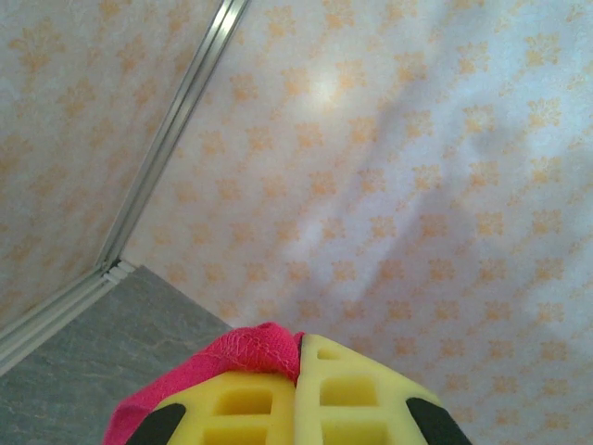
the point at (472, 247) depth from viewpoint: 673 mm
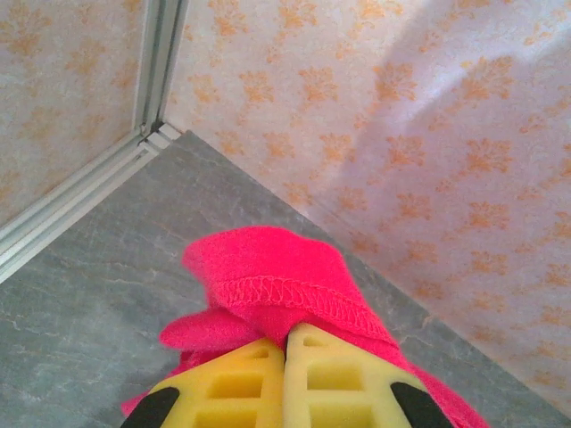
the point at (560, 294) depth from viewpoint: 500 mm
